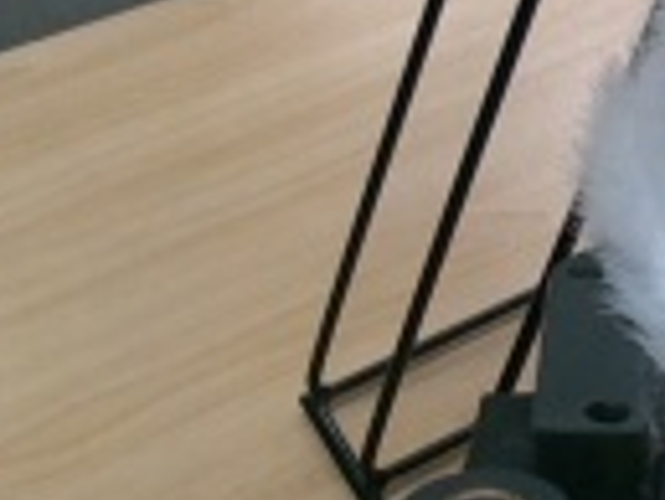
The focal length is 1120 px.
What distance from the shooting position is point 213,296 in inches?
12.46

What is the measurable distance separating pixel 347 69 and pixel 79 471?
167 mm

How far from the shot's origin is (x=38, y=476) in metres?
0.282

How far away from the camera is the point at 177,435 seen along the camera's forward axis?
282 millimetres

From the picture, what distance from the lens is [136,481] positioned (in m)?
0.274

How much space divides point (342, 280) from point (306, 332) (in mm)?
37

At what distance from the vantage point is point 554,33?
0.382 meters

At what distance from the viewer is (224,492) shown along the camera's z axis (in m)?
0.267

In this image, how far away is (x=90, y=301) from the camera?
0.325 m

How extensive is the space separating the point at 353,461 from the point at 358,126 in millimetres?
134

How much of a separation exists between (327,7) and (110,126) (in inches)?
3.55

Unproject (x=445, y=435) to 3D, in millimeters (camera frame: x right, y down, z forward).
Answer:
(26, 43, 259)

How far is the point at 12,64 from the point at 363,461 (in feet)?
0.754

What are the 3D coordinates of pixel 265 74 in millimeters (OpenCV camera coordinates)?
(-20, -58, 392)

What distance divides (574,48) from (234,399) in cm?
17.1

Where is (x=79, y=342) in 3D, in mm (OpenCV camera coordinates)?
(-62, 24, 313)

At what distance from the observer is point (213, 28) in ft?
1.378

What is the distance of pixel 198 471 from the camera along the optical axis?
273mm
